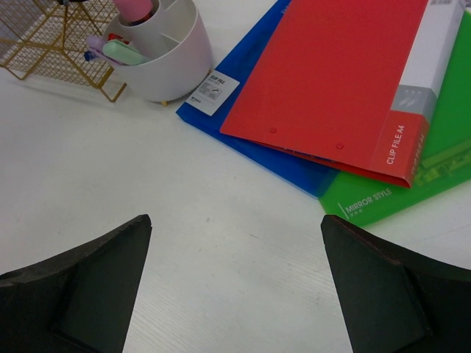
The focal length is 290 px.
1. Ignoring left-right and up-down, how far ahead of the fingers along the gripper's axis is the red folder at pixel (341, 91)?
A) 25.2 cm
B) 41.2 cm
A)
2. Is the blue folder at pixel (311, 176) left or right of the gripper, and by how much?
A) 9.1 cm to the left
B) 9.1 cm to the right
B)
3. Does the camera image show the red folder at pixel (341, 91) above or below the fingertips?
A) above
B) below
A)
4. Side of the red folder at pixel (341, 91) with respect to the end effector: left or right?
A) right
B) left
A)
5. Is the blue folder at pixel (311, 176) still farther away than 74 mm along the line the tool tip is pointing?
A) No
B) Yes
B)
